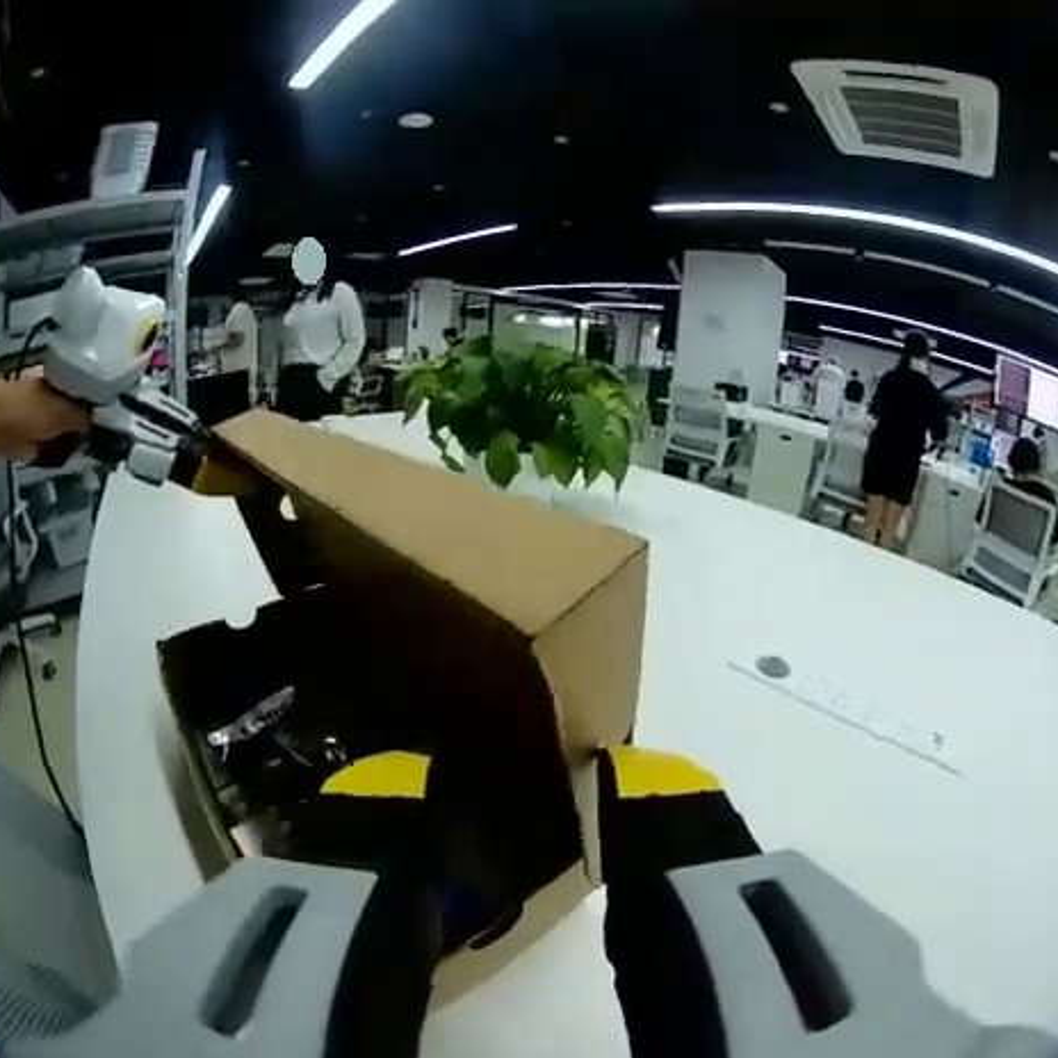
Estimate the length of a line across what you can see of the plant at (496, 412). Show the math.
Physical size ~ 34.7 cm
Opposite edges: (401, 399), (634, 432)
Size in the image = sqrt((634 - 401)**2 + (432 - 399)**2) = 235 px
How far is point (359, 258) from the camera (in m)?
5.584
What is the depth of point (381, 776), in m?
0.088
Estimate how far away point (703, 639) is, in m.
0.493
